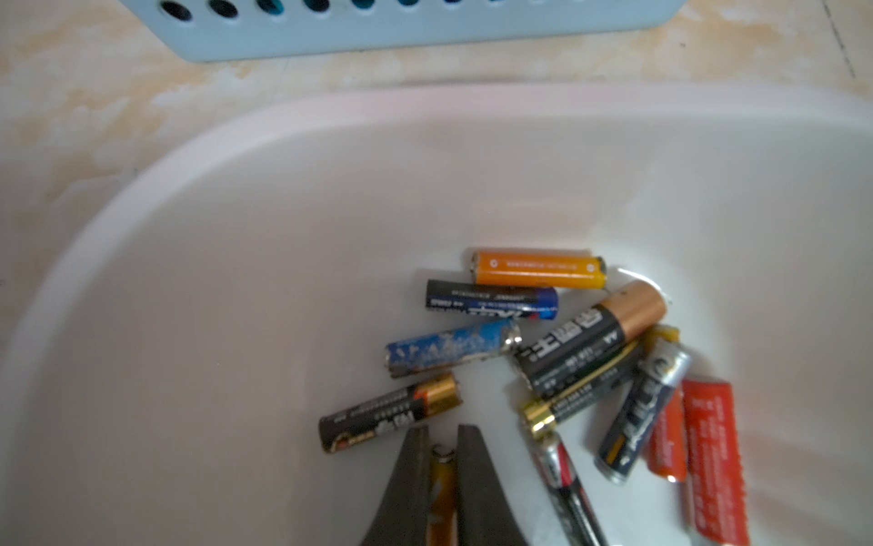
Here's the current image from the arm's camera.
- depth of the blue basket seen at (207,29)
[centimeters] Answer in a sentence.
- From where the picture was taken, the blue basket seen at (207,29) is about 10.3 cm away.
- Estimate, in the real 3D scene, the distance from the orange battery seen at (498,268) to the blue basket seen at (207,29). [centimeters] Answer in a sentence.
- The distance from the orange battery seen at (498,268) to the blue basket seen at (207,29) is 12.3 cm.
